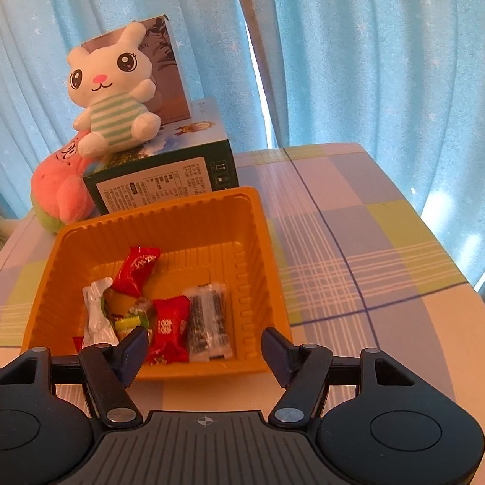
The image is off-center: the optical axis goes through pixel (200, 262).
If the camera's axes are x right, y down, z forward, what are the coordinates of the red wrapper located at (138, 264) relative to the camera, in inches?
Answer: -3.1, 0.0, 13.3
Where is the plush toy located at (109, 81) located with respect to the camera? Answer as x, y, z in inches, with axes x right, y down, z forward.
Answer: -4.8, -9.1, 11.6
